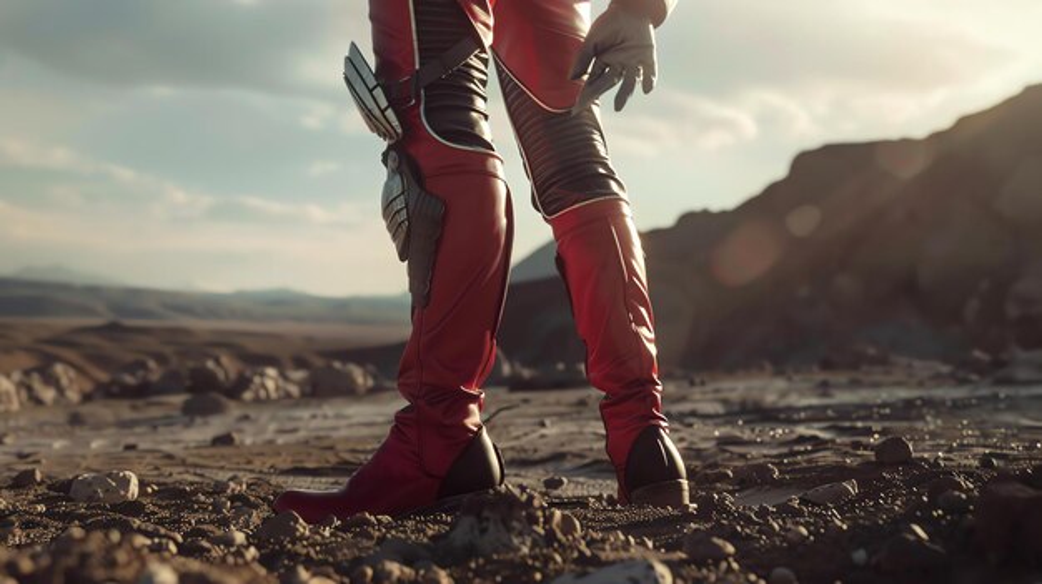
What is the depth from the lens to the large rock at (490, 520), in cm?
116.9
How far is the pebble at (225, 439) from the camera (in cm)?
445.3
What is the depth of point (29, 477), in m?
2.645
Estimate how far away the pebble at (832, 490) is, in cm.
164.6
